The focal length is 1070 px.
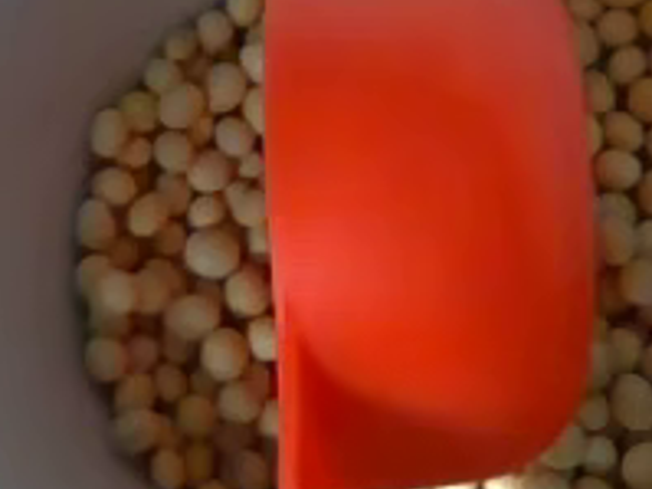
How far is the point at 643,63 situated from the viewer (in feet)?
0.502

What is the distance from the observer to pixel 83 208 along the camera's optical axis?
0.150m

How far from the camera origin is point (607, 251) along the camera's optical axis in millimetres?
149

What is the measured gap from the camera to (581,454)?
0.470ft

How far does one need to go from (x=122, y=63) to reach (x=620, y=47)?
0.071m

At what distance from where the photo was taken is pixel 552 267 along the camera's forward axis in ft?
0.325

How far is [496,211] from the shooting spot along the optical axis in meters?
0.097

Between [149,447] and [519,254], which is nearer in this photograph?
[519,254]

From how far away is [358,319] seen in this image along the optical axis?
3.75 inches

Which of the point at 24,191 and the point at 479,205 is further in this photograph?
the point at 24,191

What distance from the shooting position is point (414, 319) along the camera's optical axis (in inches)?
3.77

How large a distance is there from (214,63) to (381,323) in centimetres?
7.6

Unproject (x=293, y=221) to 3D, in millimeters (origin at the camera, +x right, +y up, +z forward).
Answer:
(-3, 2, 96)

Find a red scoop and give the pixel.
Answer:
(427, 214)

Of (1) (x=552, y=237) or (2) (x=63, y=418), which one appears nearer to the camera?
(1) (x=552, y=237)

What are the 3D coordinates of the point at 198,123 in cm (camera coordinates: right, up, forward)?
(-1.9, 1.8, 15.5)

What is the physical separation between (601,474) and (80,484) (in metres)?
0.070

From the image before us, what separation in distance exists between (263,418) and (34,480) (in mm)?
34
